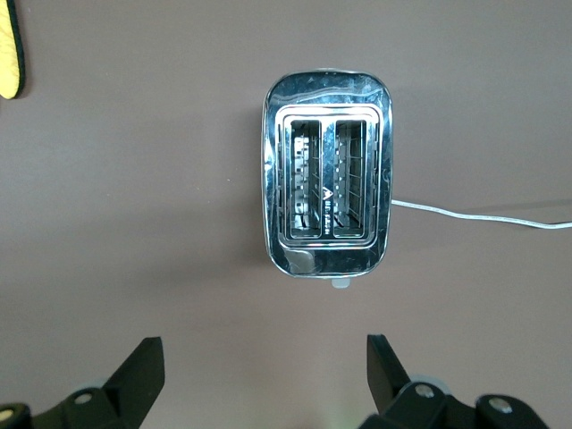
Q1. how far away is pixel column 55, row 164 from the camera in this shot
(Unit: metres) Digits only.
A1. 0.578

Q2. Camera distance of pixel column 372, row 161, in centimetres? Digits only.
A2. 40.8

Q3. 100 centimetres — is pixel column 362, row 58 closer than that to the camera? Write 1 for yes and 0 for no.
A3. 1

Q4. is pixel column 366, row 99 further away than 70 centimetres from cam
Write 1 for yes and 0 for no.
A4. 0

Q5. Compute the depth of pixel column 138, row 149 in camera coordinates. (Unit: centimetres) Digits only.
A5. 57.5

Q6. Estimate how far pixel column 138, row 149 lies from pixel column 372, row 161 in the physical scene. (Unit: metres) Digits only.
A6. 0.389

